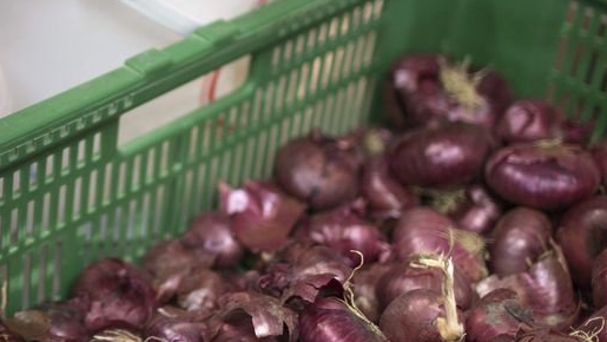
Operator: Tell me how long the red onion at pixel (x=443, y=91) is, end to end. Report lengths in centimeters. Format: JSON
Robot: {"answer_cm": 8.1}
Operator: What's the camera depth reading for the red onion at pixel (x=443, y=91)? Report lengths in centimeters. Format: JSON
Robot: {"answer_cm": 119.1}
